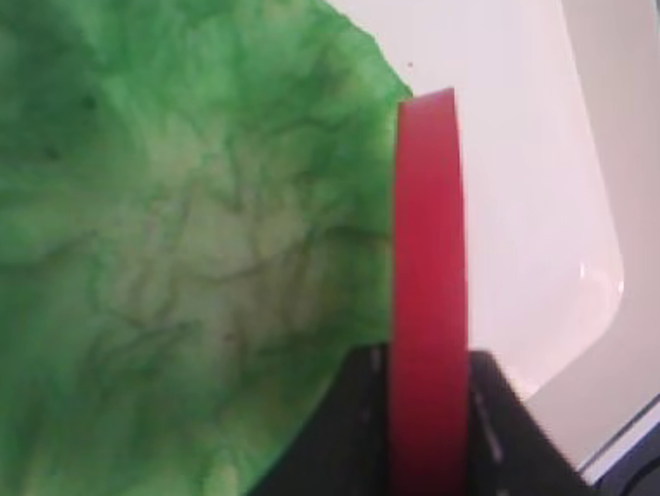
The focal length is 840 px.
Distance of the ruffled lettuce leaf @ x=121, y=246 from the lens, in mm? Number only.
150
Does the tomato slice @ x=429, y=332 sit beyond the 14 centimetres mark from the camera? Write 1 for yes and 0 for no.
0
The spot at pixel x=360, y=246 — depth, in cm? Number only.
17
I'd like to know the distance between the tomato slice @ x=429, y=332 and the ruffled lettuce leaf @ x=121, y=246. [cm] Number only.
7
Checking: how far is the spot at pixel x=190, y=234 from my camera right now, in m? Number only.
0.16
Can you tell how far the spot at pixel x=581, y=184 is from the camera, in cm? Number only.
23
